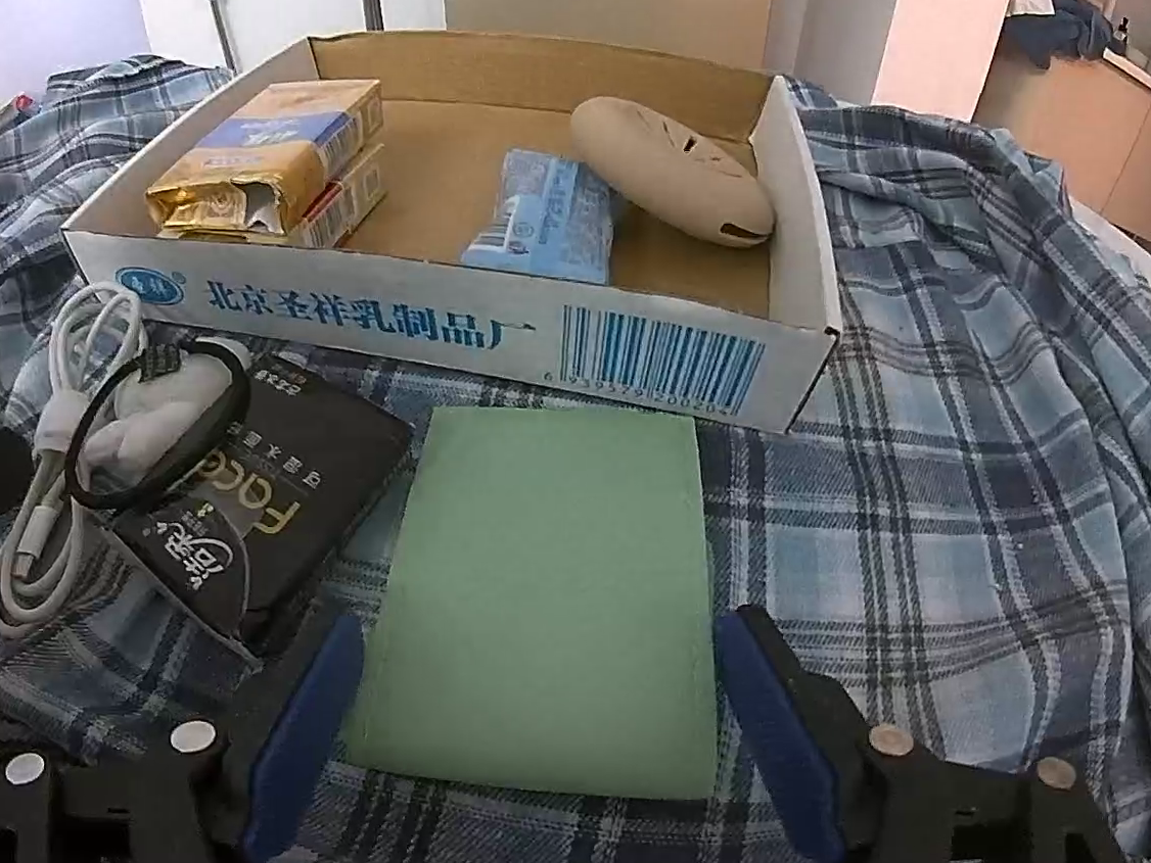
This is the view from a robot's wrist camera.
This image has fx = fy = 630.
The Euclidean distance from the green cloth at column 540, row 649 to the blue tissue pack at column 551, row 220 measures 12 centimetres.
